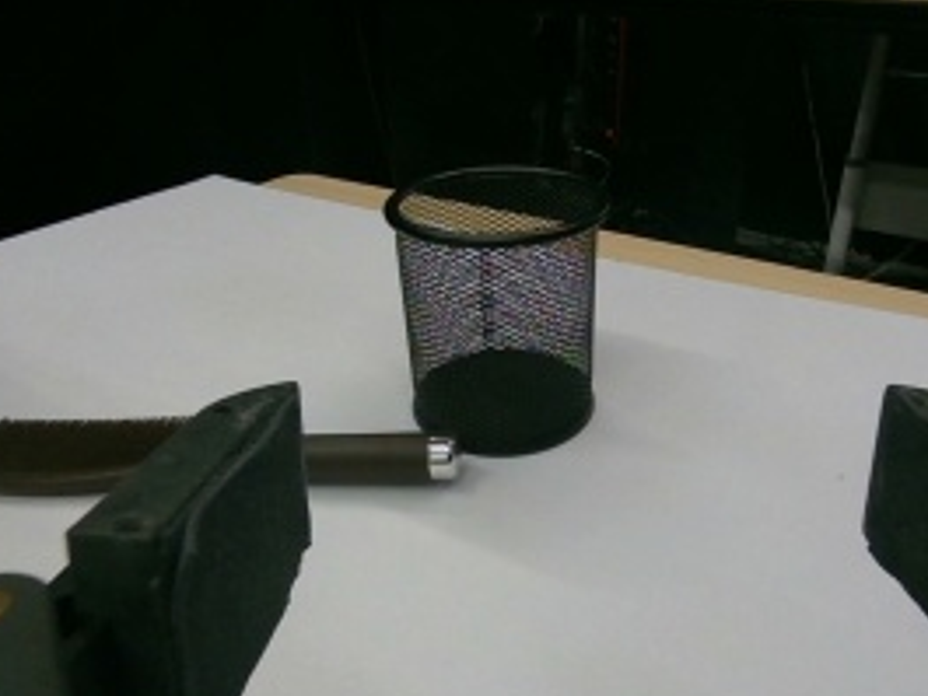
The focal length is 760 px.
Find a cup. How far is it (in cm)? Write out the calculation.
Location: (523, 407)
Edge pixels: (497, 169), (497, 452)
Span in pixels = 452 - 169 = 283 px
Actual span ≈ 12.4 cm
Distance from the camera = focal length · actual span / span in pixels = 760 · 12.4 / 283 = 33.3 cm
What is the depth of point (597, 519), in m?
0.285
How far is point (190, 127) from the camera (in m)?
1.451
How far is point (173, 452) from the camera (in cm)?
7.9
